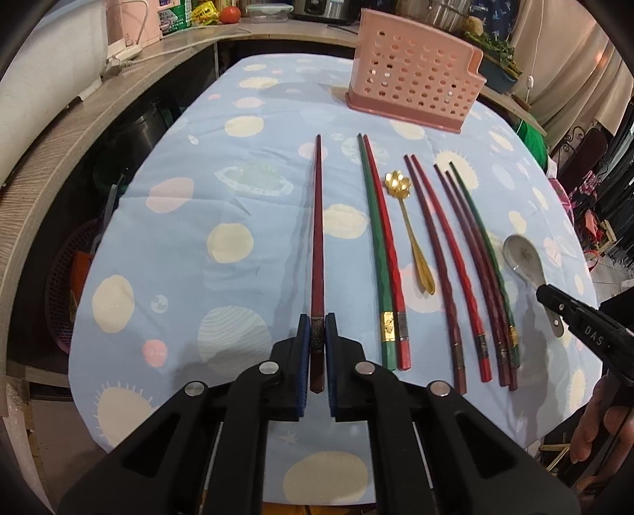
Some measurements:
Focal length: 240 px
1. Depth reading at pixel (318, 361)? Tell me briefly.
The depth is 4.3 in.
2. please estimate depth for pixel (374, 292)
Tell me briefly.
6.5 in from the camera.
3. Which lies at a shorter distance from the camera: pixel (159, 110) or pixel (117, 226)? Tell me briefly.
I'd say pixel (117, 226).
4. I want to know how far pixel (509, 307) is from the camera. Tell me briefly.
I'd estimate 6.6 in.
5. Pixel (257, 110) is how far from the camera? Tell me briefly.
It's 10.2 in away.
